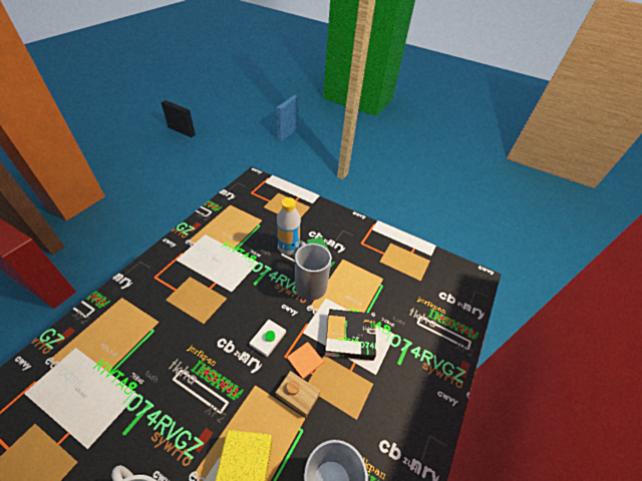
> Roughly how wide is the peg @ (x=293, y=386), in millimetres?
About 23 mm
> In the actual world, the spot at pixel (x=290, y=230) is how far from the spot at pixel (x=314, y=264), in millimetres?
About 92 mm
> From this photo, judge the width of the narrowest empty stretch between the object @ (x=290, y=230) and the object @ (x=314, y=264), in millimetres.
About 30 mm
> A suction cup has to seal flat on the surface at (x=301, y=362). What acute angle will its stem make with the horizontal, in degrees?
About 90 degrees
